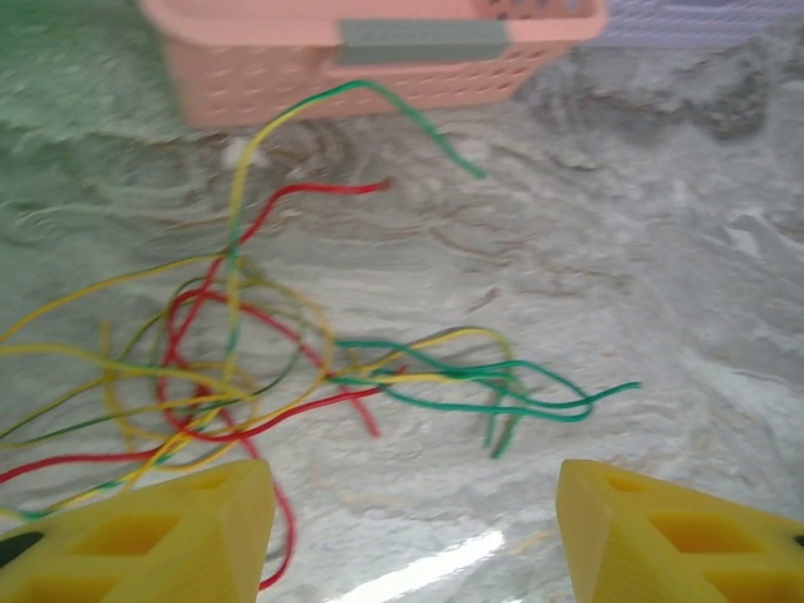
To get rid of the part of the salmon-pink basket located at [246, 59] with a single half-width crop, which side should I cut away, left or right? Left.
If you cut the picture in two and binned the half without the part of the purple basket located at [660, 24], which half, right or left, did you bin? Left.
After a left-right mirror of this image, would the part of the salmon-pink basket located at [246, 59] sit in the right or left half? Right.
